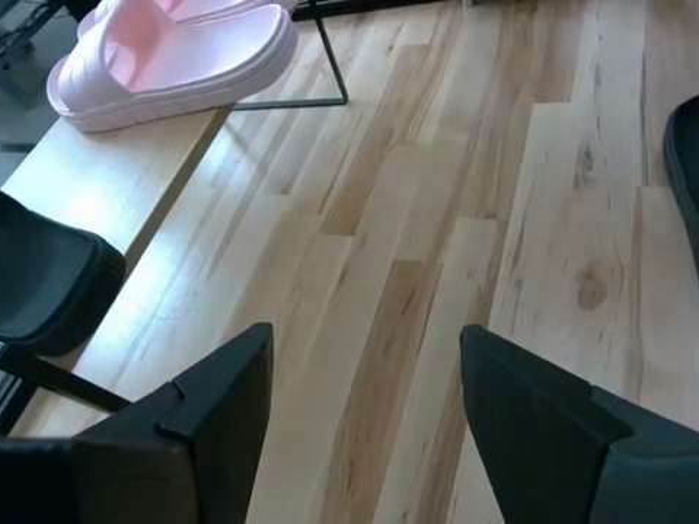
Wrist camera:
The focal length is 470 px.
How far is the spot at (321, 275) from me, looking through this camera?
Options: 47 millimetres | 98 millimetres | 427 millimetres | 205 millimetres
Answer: 427 millimetres
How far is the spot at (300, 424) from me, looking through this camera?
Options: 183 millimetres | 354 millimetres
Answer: 354 millimetres
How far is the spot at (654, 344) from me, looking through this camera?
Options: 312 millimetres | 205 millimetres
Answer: 312 millimetres
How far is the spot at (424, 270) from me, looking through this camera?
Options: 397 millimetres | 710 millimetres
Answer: 397 millimetres
